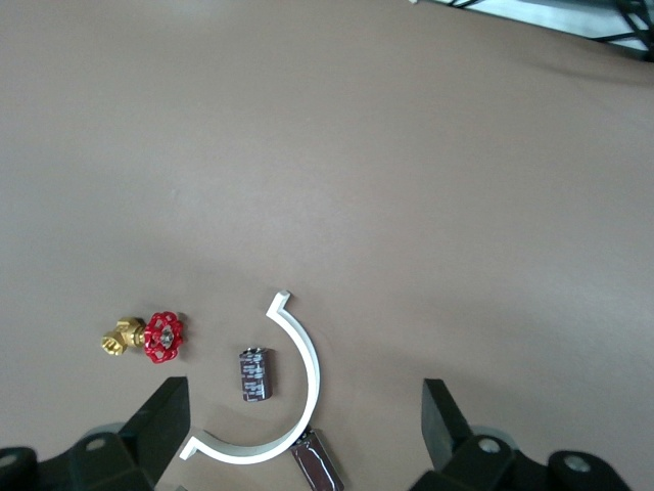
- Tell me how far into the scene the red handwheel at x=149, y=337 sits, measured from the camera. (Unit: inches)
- roughly 15.1 in
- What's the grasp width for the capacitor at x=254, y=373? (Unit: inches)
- roughly 1.1 in
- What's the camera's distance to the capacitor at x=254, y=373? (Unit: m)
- roughly 0.388 m
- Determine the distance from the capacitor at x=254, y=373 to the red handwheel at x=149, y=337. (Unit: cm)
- roughly 10.8 cm
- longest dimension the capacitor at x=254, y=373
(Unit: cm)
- roughly 5.1 cm
